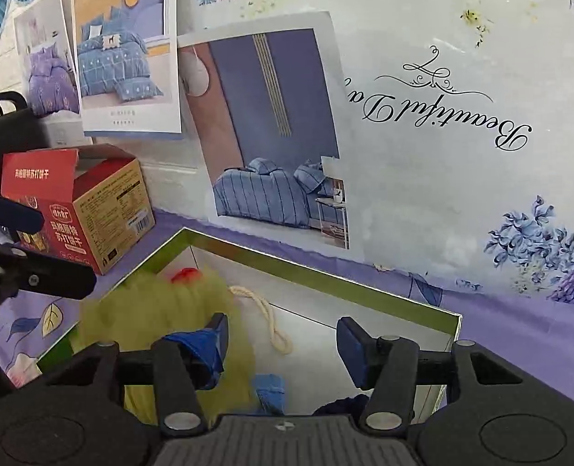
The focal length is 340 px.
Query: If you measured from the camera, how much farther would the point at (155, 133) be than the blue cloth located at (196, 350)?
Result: 25.3 cm
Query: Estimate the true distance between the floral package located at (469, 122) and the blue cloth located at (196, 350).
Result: 24.9 cm
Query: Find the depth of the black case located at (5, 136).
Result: 39.8 cm
